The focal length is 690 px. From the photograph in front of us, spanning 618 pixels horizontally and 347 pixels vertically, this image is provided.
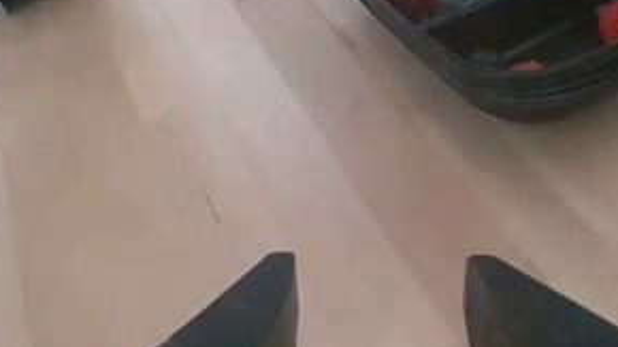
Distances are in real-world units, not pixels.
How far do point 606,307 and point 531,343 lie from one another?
0.227 metres

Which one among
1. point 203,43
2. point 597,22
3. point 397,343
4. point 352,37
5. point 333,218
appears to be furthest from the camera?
point 203,43

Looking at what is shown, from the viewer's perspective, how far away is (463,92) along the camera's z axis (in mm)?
350

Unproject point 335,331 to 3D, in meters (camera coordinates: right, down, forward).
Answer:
(0.012, 0.071, 0.313)

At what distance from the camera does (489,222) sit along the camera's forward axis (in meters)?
0.330

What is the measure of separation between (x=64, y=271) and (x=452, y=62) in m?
0.236

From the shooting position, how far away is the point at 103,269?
37.8 centimetres

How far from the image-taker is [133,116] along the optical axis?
1.525 ft

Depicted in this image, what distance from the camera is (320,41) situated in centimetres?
46.4

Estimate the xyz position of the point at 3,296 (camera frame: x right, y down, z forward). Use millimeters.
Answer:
(-168, 68, 385)

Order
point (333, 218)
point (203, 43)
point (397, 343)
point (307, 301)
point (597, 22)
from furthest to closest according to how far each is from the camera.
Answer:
point (203, 43)
point (597, 22)
point (333, 218)
point (307, 301)
point (397, 343)

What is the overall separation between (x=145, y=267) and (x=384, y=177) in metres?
0.136

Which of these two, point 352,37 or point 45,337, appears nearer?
point 45,337

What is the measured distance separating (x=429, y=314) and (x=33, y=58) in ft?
1.294

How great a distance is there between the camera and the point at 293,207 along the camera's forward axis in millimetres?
371

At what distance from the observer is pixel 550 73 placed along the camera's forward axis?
1.035 feet

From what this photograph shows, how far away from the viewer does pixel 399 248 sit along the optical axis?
1.099ft

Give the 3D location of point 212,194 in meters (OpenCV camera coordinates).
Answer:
(-0.055, 0.012, 0.395)

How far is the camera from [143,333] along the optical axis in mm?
342

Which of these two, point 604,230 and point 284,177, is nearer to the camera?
point 604,230

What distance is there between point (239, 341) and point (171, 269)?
0.300m

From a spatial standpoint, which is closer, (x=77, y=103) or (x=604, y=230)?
(x=604, y=230)

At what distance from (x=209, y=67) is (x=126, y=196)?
0.115 m
